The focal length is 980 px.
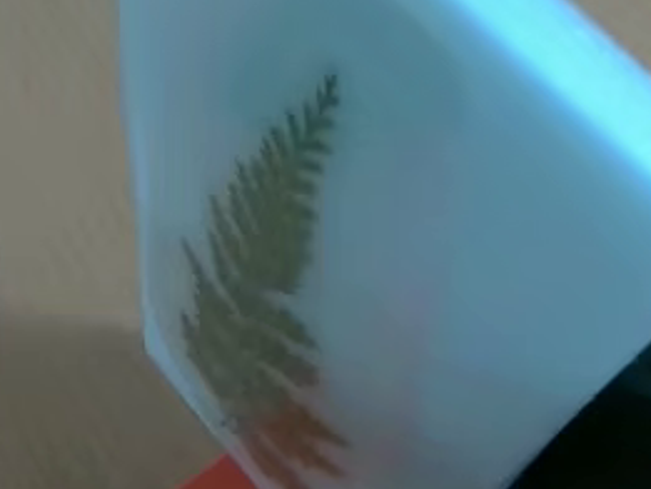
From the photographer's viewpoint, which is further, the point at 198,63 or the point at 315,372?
the point at 315,372

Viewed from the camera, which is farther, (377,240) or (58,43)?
(58,43)

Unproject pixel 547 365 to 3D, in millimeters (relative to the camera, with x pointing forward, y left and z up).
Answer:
(82, -18, -10)

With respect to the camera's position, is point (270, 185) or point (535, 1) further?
point (270, 185)

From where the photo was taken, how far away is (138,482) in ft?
0.521

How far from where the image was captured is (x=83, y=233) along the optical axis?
179 millimetres

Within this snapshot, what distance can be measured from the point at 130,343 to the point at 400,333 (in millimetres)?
87

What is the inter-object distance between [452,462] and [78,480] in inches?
2.97

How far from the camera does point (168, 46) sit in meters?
0.092

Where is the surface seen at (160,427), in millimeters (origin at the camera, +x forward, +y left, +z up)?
(163, 28, -31)

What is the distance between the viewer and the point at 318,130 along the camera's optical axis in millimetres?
82

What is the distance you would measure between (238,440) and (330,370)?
4.8 centimetres

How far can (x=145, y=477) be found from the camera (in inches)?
6.26

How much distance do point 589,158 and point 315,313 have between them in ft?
0.152

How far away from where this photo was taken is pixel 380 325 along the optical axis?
95 mm

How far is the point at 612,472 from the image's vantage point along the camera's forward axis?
99 mm

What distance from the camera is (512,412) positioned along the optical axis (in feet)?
0.302

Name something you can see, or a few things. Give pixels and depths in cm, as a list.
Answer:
- card [427,238]: 8.0 cm
